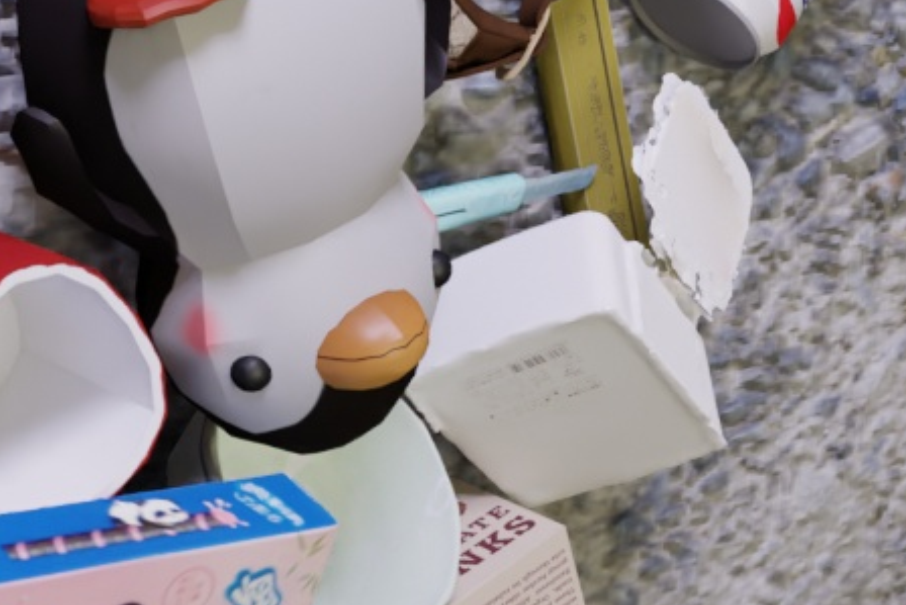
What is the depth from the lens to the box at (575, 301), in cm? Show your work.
Opposite edges: (667, 75), (667, 470)
Physical span across the view ≈ 15.8 cm
Apparent span = 470 - 75 = 395 px
Focal length ≈ 1860 px
Depth = focal length * physical span / apparent span = 1860 * 15.8 / 395 = 74.4 cm
